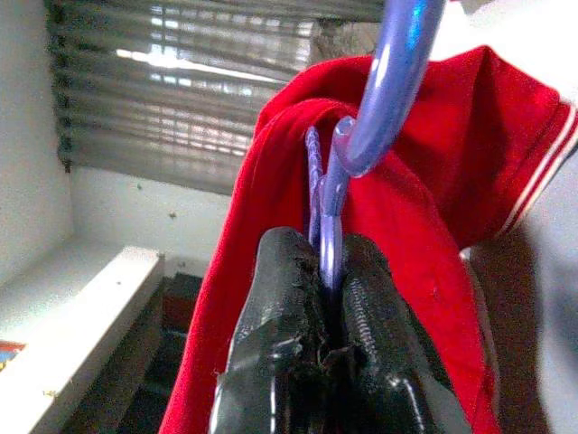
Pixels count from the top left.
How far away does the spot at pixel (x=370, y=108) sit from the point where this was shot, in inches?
2.1
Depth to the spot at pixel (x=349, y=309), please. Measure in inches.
2.6
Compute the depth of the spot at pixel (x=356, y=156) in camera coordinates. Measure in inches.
2.3
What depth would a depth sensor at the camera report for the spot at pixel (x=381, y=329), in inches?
2.4
